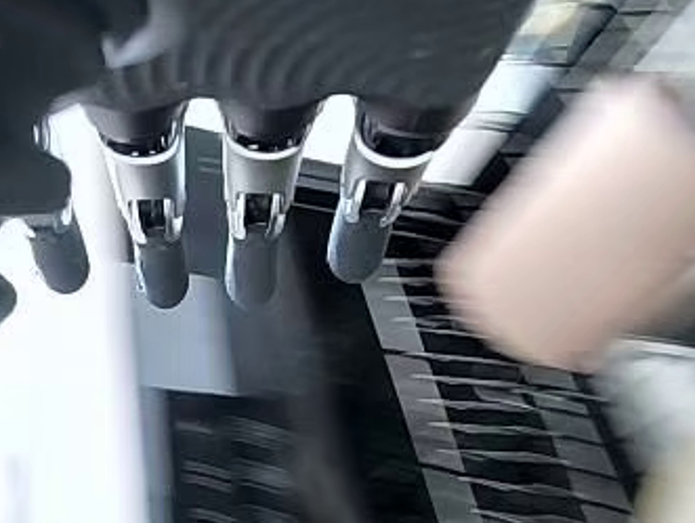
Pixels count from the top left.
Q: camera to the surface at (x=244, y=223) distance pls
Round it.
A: 16 cm.
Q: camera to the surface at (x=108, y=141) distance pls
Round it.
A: 13 cm.
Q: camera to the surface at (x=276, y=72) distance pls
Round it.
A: 8 cm.
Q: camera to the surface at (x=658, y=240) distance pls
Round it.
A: 30 cm.
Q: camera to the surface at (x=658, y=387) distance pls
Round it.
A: 54 cm.
